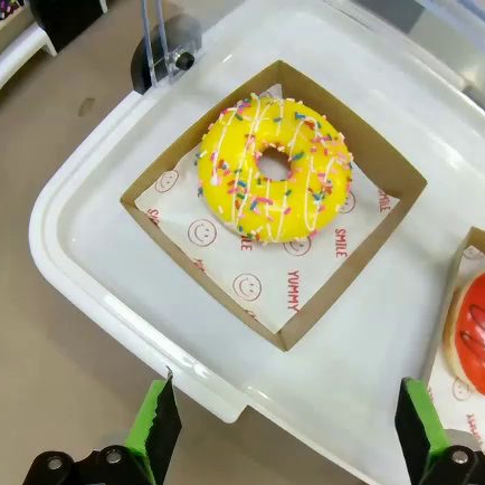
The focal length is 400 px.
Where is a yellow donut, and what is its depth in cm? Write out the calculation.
Pixel: (267, 209)
Opposite edges: (220, 116), (327, 223)
Span in the image = √((327 − 220)² + (223 − 116)²) = 151 px
True span ≈ 9.0 cm
Distance from the camera = focal length × true span / span in the image = 400 × 9.0 / 151 = 23.8 cm
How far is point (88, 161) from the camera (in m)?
0.226
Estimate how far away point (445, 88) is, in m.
0.285
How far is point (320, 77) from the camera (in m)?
0.279
